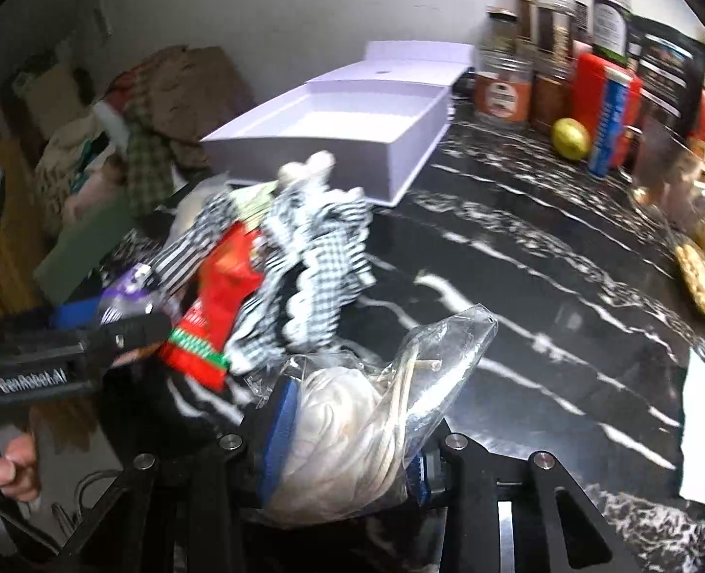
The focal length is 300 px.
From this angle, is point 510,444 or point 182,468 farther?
point 510,444

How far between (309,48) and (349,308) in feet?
2.639

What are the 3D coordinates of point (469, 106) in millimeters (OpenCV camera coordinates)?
(201, -310, 421)

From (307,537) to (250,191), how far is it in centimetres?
26.9

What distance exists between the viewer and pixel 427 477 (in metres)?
0.062

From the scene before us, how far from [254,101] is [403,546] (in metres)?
1.065

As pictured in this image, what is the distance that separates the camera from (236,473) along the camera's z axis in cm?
6.2

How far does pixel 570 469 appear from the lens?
10.1 cm

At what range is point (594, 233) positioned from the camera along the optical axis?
20.4 centimetres

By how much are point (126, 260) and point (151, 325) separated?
7.27 inches

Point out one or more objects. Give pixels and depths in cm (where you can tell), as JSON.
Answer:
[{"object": "countertop", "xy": [521, 273], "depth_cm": 18.4}, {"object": "shiny red foil packet", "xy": [223, 283], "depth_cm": 15.3}, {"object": "smooth matt white cardboard box", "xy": [350, 131]}]

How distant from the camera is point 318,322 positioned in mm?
138

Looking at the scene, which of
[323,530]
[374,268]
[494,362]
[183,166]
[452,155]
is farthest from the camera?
[183,166]

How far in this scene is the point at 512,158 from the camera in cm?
29.1

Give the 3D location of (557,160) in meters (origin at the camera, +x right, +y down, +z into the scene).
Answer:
(0.256, -0.161, 0.290)

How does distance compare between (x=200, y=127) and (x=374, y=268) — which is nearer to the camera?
(x=374, y=268)

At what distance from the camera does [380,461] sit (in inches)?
3.03

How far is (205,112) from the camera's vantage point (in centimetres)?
68.8
